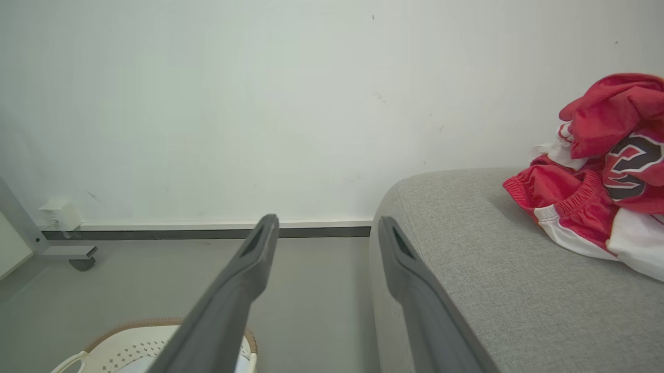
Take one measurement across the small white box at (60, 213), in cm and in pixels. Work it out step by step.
Real span ≈ 11.4 cm
Endpoints: (52, 200), (70, 230)
Apparent span = sqrt((70 - 52)^2 + (230 - 200)^2) = 35 px
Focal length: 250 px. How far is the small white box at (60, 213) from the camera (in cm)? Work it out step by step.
Depth = focal length * real span / apparent span = 250 * 11.4 / 35 = 81.4 cm
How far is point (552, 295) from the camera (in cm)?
21.3
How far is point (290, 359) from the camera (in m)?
0.526
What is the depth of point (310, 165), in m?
0.710
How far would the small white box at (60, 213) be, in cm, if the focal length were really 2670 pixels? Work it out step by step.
Depth = focal length * real span / apparent span = 2670 * 11.4 / 35 = 869.7 cm
